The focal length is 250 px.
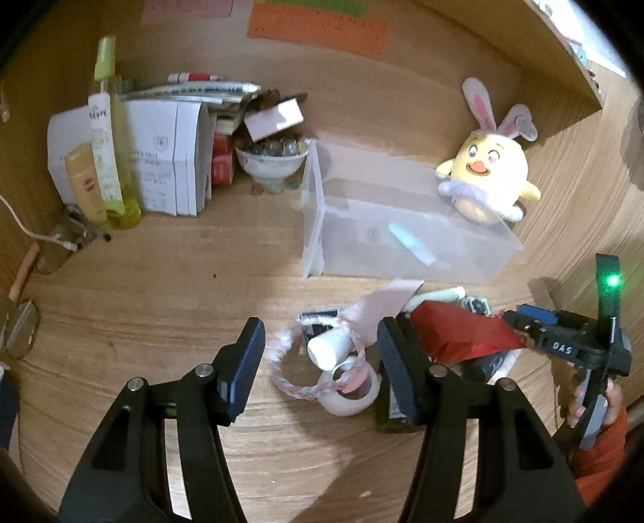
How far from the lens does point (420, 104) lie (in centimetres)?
35.0

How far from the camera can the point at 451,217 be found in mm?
373

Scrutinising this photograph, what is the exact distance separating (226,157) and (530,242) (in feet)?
1.76

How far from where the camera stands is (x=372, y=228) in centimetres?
19.3

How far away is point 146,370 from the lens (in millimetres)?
132

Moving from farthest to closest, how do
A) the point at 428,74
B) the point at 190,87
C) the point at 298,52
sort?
the point at 428,74 → the point at 298,52 → the point at 190,87

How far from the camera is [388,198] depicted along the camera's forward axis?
0.35m

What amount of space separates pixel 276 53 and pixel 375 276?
33.8 cm

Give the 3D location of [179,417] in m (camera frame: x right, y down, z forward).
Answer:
(-0.039, 0.044, 0.050)

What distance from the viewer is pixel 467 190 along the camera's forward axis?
34.0 centimetres

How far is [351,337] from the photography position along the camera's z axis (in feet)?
0.48

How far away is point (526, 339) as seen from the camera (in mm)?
185

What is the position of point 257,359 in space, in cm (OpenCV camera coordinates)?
(-2.8, 4.3, 9.9)

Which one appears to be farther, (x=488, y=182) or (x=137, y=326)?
(x=488, y=182)

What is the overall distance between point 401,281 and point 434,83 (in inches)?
14.18

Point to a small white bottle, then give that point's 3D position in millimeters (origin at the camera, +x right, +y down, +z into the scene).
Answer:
(328,348), at (4, 50, 132)

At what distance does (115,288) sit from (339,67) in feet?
1.33

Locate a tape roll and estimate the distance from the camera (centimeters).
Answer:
(352, 390), 13.6 centimeters

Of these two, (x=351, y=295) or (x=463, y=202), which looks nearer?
(x=351, y=295)
